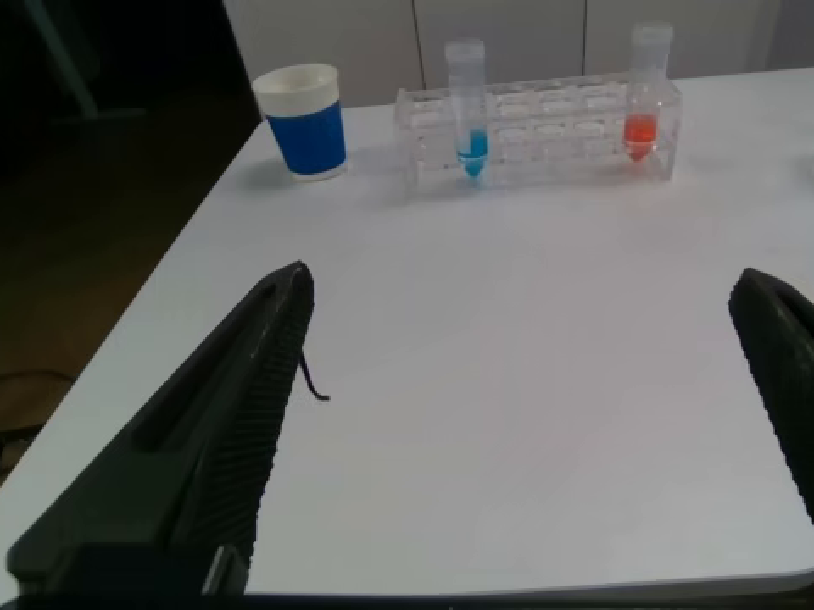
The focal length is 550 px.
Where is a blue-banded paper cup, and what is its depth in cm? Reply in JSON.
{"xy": [297, 92], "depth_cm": 47.4}
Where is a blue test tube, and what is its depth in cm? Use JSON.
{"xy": [463, 49], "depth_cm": 43.5}
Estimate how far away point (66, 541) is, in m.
0.061
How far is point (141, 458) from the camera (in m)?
0.071
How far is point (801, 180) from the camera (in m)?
0.468
